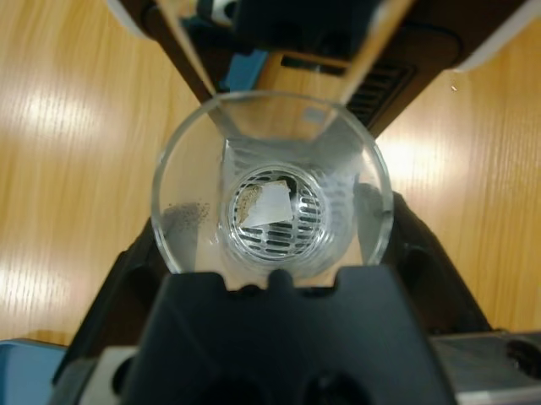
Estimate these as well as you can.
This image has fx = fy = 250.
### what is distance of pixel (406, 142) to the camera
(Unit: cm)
approximately 18.5 cm

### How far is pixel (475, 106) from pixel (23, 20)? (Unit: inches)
approximately 15.0 in

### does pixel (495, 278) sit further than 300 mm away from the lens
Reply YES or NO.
NO

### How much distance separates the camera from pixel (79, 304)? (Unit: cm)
approximately 18.7 cm

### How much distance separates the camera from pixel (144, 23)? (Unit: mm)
approximately 64 mm

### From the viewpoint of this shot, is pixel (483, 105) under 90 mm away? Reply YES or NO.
NO

